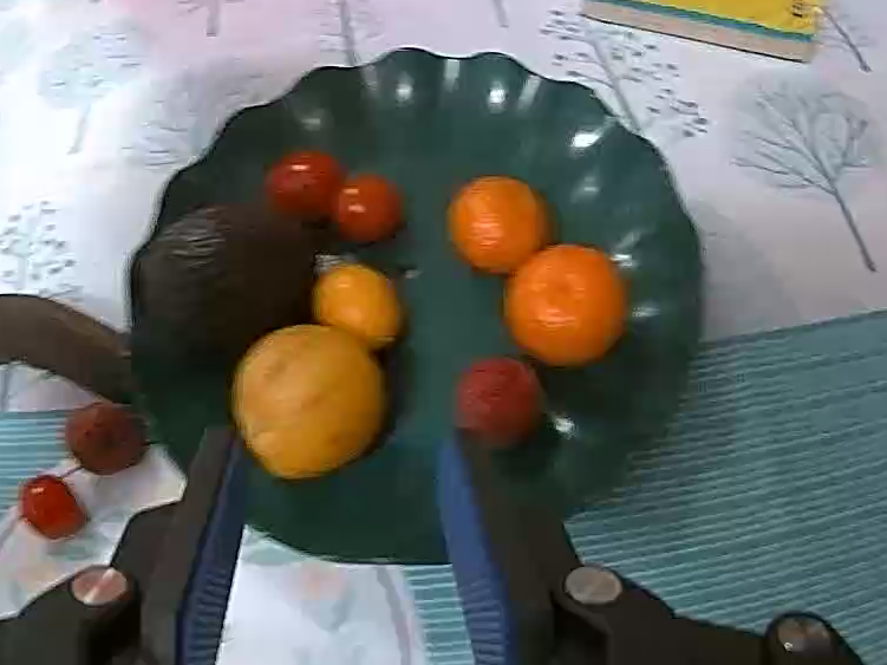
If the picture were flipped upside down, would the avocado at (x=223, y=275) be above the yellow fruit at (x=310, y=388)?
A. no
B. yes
A. no
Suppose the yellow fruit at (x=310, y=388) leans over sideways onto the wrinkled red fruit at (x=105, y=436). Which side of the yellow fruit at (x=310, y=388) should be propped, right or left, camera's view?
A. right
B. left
B. left
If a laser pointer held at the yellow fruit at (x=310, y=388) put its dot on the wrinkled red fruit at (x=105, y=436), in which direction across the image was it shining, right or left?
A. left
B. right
A. left
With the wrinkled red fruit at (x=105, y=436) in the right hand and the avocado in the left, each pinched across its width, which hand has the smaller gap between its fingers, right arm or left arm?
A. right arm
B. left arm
A. right arm
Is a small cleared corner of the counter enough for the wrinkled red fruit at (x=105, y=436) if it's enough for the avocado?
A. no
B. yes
B. yes
